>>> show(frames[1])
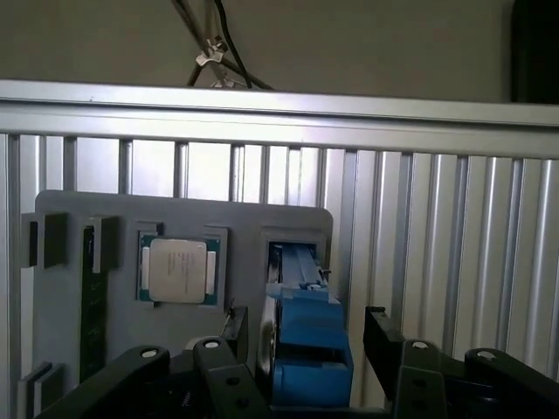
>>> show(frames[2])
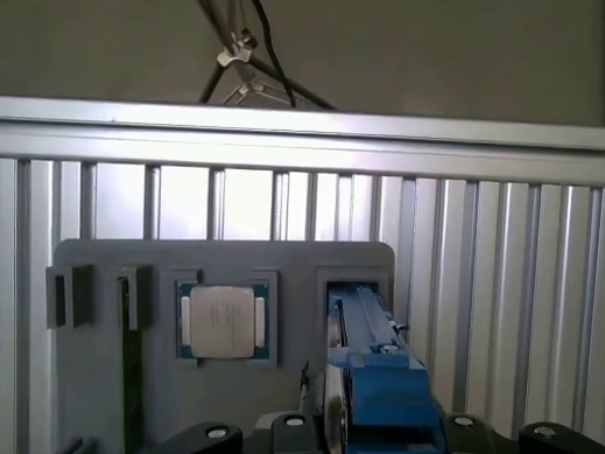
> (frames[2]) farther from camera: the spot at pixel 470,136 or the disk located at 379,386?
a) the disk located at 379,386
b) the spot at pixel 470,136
b
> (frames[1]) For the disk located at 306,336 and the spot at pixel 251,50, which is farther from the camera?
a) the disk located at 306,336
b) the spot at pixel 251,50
b
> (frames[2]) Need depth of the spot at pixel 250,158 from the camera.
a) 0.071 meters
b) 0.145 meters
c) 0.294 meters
c
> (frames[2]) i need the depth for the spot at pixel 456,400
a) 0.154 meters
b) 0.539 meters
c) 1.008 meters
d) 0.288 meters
d
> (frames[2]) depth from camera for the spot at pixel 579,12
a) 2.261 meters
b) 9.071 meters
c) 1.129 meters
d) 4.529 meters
c
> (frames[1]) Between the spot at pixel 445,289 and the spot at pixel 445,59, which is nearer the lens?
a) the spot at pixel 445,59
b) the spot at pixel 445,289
b
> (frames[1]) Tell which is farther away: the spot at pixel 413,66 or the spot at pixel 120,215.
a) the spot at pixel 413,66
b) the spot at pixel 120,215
a
